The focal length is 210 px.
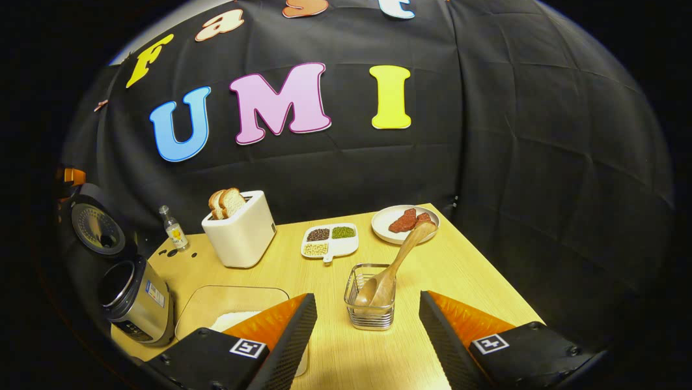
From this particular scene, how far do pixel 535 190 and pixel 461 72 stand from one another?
0.696 meters

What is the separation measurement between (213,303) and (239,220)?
236 mm

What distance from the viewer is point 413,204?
0.899m

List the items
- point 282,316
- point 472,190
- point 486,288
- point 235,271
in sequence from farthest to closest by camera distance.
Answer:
point 472,190
point 235,271
point 486,288
point 282,316

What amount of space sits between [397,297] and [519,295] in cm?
26.7

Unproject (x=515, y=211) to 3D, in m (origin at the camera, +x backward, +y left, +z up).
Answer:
(-0.642, -0.685, -0.068)

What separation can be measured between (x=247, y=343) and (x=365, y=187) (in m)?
0.782

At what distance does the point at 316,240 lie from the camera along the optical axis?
1.888 feet

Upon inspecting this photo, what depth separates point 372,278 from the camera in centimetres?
31.3

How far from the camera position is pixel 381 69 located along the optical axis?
0.677 m

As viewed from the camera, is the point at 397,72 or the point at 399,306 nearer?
the point at 399,306

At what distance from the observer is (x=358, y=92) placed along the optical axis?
69.8 cm

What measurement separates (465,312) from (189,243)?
35.30 inches

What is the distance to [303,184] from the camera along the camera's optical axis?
77.5cm

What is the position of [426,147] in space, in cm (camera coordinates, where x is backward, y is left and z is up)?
(-82.2, -33.8, 23.4)

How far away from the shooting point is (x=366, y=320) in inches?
10.73

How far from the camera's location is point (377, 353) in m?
0.233

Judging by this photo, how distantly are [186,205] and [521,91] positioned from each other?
1470mm

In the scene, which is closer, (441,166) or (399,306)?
(399,306)

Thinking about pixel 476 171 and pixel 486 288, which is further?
pixel 476 171

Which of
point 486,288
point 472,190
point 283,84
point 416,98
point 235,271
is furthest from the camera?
point 472,190

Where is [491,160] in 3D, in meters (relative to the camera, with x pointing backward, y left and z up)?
(-0.727, -0.612, 0.175)

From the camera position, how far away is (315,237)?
0.587m
